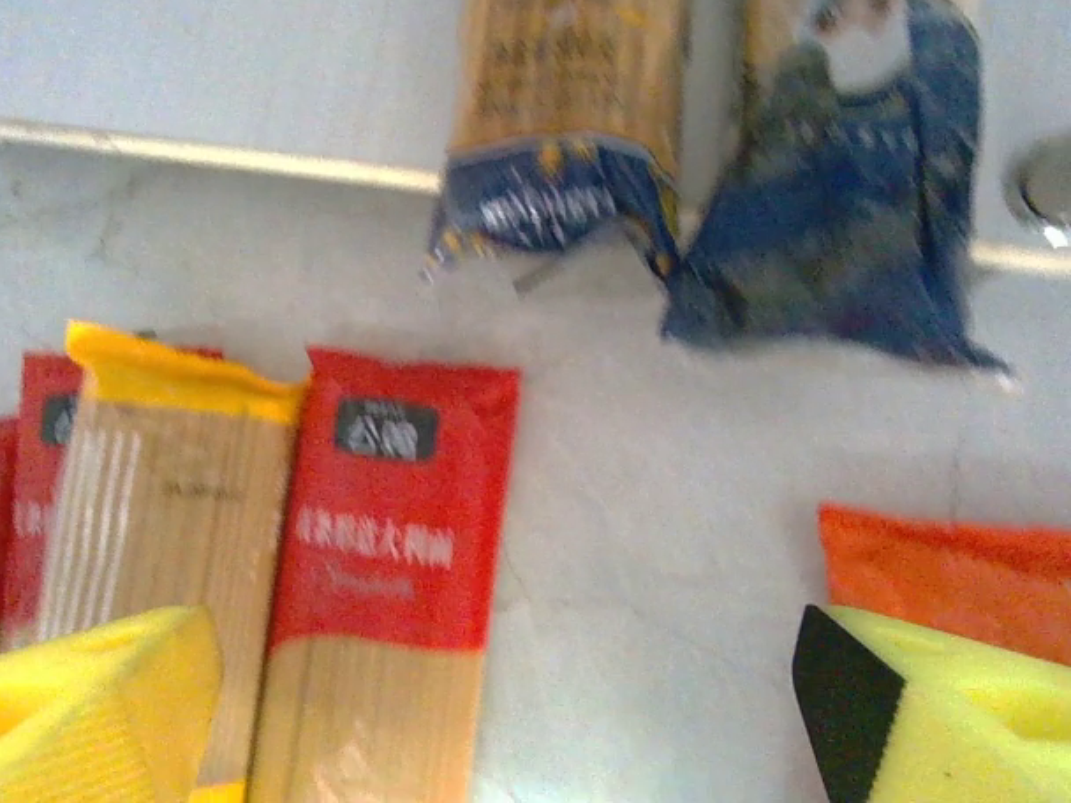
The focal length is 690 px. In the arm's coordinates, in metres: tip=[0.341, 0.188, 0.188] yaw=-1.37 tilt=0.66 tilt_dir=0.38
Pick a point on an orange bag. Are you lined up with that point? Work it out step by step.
Orange bag: at (987, 583)
Where the gripper would land if lowered straight down: (570, 561)
Error right in the image ≈ 0.126 m
Error up in the image ≈ -0.004 m
Image right, in the arm's axes = (cos(yaw), sin(yaw)) = (cos(-1.37), sin(-1.37)) = (0.199, -0.980)
Image up, in the arm's axes = (-sin(yaw), cos(yaw)) = (0.980, 0.199)
Move = error right × image right + error up × image up = 0.126 × (0.199, -0.980) + (-0.004) × (0.980, 0.199) = (0.021, -0.124) m
Goal = tip + move = (0.341, 0.188) + (0.021, -0.124) = (0.362, 0.064) m
Distance to move = √(0.021² + (-0.124)²) = 0.126 m
Lined up (within 0.02 m)? 0.126 ≥ 0.02, so no
